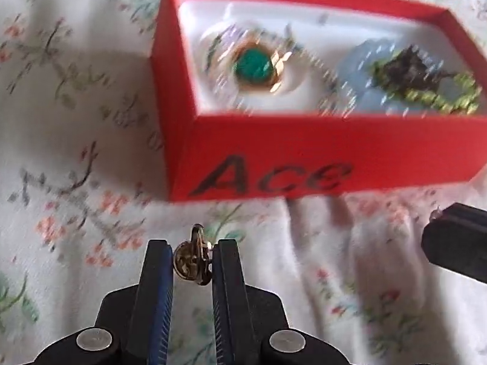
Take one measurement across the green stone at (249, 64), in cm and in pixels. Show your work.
Real size ≈ 1.8 cm
Edge pixels: (235, 58), (274, 74)
Apparent size = √((274 - 235)² + (74 - 58)²) = 42 px
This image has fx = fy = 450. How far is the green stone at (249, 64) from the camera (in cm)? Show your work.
Depth = focal length × real size / apparent size = 450 × 1.8 / 42 = 19.3 cm
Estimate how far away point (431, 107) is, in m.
0.195
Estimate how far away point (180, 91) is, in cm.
16.7
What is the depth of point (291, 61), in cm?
20.9
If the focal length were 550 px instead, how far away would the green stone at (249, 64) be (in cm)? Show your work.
Depth = focal length × real size / apparent size = 550 × 1.8 / 42 = 23.6 cm
